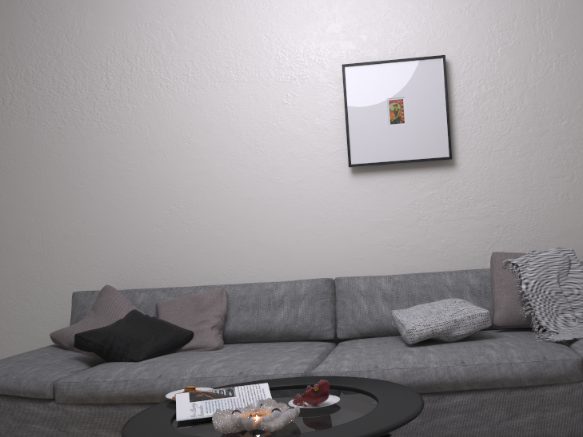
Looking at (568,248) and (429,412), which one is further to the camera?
(568,248)

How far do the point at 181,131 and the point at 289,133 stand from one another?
65cm

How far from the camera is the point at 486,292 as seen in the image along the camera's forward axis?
3.52 meters

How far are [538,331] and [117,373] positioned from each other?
1885 millimetres

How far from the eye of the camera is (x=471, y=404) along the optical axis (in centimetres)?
275

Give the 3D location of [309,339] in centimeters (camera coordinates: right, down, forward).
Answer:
(10, 63, 369)

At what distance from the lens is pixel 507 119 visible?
12.6ft

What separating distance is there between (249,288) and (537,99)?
1880 mm

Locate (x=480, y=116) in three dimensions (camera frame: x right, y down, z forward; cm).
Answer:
(105, -57, 387)

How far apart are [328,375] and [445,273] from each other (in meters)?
1.05

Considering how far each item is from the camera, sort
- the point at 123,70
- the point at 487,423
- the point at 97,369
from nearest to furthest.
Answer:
the point at 487,423 → the point at 97,369 → the point at 123,70

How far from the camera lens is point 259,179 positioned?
4.13 meters

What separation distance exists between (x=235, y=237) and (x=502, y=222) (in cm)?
153

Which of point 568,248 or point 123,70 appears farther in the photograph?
point 123,70

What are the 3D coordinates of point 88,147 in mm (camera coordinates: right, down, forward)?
(-1196, -420, 4354)

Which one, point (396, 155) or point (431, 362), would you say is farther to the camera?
point (396, 155)

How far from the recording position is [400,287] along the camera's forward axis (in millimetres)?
3632

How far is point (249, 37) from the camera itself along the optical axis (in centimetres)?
415

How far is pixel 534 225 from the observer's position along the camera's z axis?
3802mm

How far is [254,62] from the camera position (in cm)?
414

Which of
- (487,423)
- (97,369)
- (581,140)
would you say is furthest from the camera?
(581,140)

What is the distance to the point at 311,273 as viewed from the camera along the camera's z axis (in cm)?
406

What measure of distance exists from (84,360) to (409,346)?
61.4 inches
